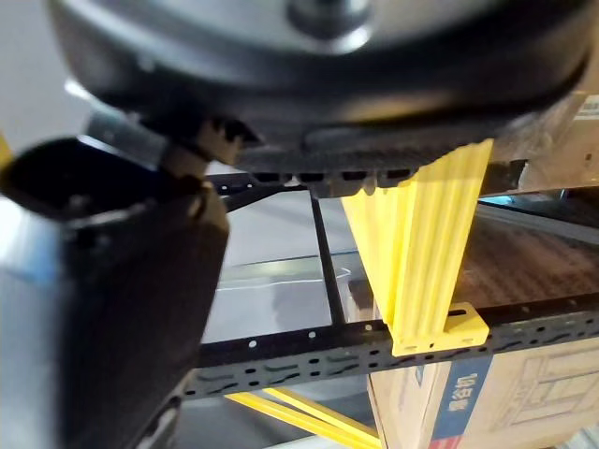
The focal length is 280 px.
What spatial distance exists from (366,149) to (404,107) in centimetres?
1.3

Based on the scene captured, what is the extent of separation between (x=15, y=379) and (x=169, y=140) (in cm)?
4.2

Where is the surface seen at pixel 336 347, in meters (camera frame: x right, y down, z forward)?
(0.027, 0.108, 0.260)

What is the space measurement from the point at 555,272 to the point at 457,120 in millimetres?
414

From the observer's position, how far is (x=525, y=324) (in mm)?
261

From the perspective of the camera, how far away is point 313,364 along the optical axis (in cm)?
27.0

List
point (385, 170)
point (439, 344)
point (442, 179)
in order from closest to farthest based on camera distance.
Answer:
point (385, 170) → point (442, 179) → point (439, 344)

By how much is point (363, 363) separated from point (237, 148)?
26.8cm

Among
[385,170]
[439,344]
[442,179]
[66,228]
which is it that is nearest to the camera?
[66,228]

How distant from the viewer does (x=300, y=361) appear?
10.46 inches

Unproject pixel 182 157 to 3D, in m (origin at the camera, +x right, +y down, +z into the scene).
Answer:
(-0.023, -0.013, 0.052)

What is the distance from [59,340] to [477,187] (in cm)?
17.5

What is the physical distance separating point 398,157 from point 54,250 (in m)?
0.066

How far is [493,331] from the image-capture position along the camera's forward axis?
25.8 cm

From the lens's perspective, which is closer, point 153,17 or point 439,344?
point 153,17

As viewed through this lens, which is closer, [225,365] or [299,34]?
[299,34]

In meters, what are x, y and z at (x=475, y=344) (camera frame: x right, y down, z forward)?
(0.157, 0.106, 0.263)

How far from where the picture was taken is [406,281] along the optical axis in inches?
7.82

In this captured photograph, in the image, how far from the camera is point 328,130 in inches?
2.15

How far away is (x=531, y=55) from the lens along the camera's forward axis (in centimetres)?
4.6

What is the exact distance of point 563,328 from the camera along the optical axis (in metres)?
0.271

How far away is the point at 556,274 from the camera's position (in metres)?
0.346

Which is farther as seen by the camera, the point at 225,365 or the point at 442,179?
the point at 225,365
